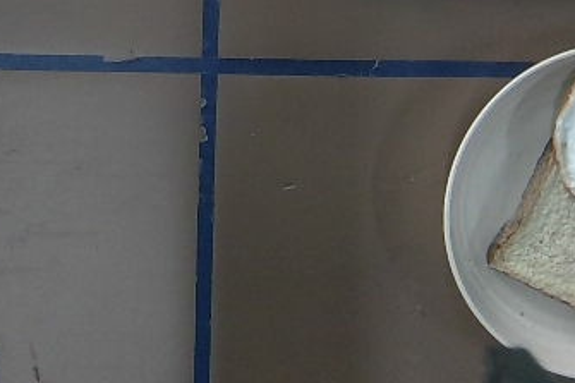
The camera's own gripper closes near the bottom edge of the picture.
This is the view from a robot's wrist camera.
In which lateral direction, left or right, does the plate at [572, 346] sit relative to the gripper?

Right

How much more must the gripper move forward for its fingers to be level with the plate at [572, 346] in millimeters?

Around 305 millimetres

